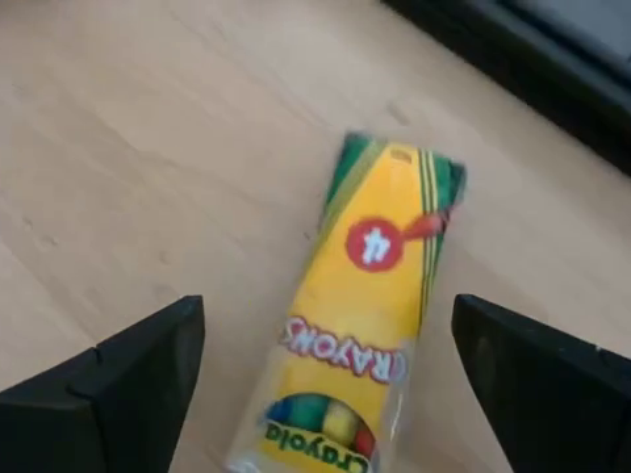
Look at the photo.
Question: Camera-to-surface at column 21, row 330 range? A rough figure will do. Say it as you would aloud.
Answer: one hundred nine millimetres

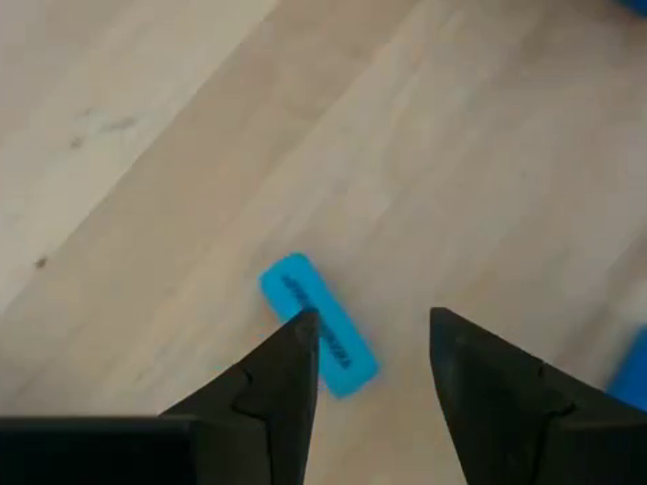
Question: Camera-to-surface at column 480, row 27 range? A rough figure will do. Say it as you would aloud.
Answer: one hundred ninety-two millimetres

